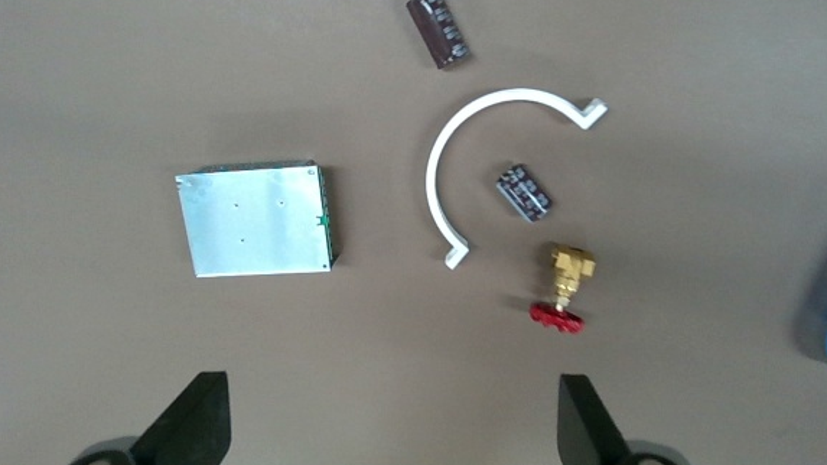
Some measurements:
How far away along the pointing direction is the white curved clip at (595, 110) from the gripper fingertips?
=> 32.0 centimetres
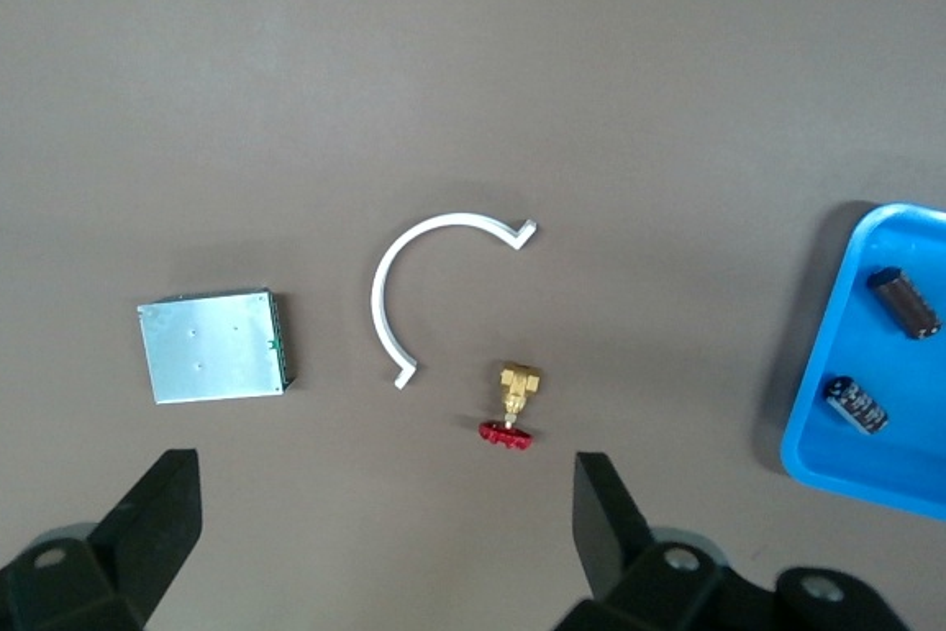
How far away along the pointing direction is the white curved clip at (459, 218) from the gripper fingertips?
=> 42.7 centimetres
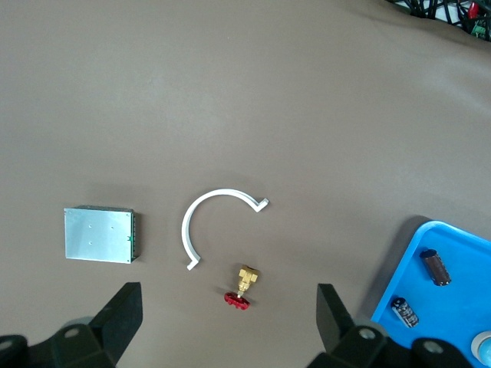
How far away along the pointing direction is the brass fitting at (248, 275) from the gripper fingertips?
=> 38.0 centimetres
